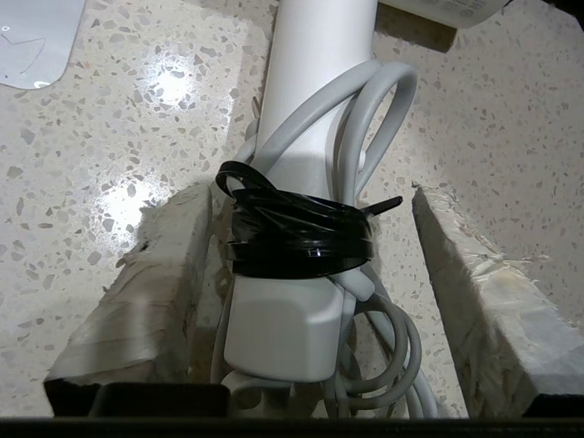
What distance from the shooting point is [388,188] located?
0.238 metres

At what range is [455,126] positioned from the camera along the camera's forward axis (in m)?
0.248

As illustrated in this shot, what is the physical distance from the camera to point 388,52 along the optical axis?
0.797 feet

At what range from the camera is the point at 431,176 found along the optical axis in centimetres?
24.9
